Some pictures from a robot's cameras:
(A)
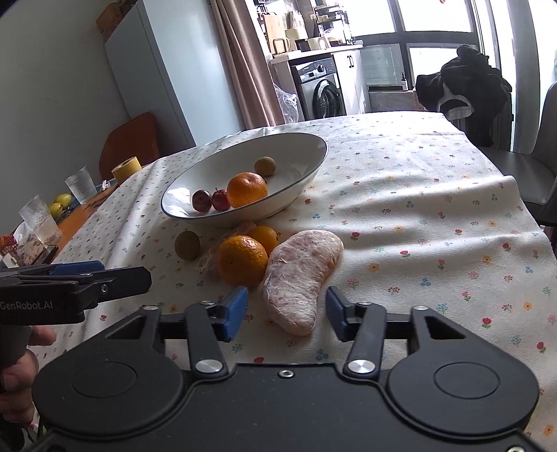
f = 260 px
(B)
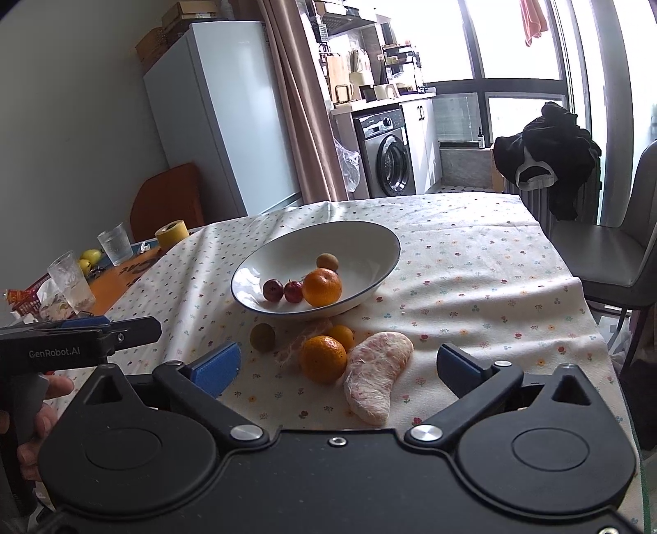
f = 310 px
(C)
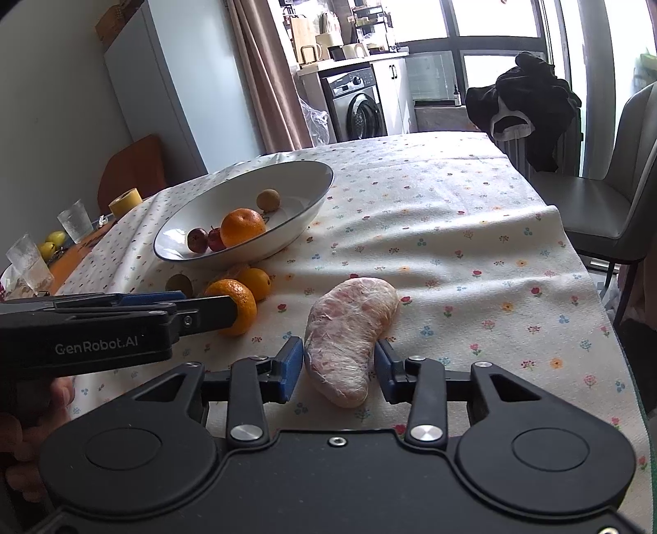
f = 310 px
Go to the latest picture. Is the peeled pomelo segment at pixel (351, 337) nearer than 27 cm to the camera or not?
Yes.
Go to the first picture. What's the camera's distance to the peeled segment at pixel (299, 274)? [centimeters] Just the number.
18
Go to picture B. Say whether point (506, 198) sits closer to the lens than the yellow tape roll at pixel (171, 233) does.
Yes.
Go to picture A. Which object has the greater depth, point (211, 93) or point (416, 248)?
point (211, 93)
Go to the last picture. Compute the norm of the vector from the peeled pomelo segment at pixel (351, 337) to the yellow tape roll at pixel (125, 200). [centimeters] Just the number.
67
